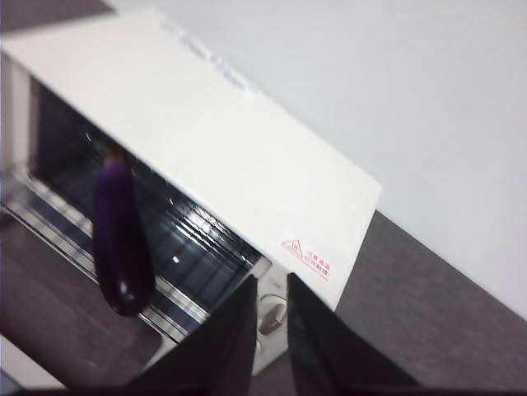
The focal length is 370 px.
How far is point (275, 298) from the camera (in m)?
0.325
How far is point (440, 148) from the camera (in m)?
0.661
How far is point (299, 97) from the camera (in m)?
0.723
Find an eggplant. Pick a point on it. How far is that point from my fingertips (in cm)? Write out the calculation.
Where the fingertips would meet: at (273, 286), depth ≈ 12.3 cm
Eggplant: at (121, 252), depth ≈ 37.2 cm
Ahead = object depth − fingertip depth = 37.2 − 12.3 = 24.9 cm
Right of the fingertips ≈ -14.9 cm
Down from the fingertips ≈ 2.5 cm
Total distance = √(ahead² + right² + down²) = √(24.9² + (-14.9)² + 2.5²) = 29.1 cm
